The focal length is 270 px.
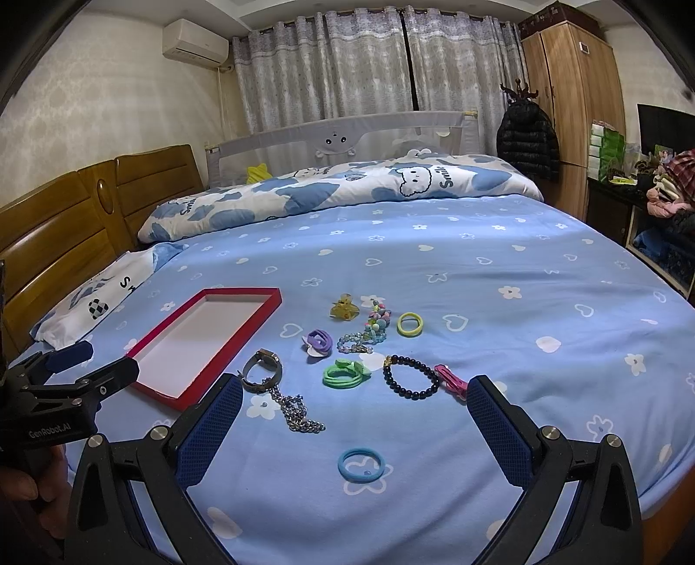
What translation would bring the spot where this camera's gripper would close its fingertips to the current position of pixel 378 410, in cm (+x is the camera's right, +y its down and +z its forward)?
(2.5, 7.9, 13.0)

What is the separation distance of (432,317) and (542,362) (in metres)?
0.18

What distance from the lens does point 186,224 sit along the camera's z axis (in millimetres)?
1072

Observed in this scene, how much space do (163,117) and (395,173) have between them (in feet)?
5.38

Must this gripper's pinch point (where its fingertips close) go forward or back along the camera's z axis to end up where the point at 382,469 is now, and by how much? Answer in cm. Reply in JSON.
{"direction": "forward", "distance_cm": 6.1}

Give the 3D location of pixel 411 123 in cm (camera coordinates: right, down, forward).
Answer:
(36.5, -109.6, 139.4)

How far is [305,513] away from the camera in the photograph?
16.2 cm

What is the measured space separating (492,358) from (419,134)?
165.2 centimetres

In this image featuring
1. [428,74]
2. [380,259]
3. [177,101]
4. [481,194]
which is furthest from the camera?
[428,74]

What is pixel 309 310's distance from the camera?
1.481 feet

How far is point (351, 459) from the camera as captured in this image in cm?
20.8

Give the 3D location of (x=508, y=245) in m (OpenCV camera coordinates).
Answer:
(0.390, -0.133, 0.585)

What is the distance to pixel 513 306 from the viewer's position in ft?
1.23

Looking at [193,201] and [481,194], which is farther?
[193,201]

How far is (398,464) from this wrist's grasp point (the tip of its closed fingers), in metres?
0.13

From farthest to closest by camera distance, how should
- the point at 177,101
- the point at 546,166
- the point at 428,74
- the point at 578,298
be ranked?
the point at 428,74
the point at 546,166
the point at 177,101
the point at 578,298

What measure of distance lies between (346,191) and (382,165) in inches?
12.71

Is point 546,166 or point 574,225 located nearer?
point 574,225

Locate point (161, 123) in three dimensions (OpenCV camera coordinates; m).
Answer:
(-1.287, -1.175, 1.162)

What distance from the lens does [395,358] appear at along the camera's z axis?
31.9 cm

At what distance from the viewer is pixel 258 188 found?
115.7 centimetres

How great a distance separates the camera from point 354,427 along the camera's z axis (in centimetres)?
24.2

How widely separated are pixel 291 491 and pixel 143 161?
68.03 inches

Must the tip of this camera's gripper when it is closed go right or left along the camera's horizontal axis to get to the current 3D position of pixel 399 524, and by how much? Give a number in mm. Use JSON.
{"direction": "right", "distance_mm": 34}

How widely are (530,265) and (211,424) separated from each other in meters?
0.60

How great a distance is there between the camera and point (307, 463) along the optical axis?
208 mm

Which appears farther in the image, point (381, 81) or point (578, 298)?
point (381, 81)
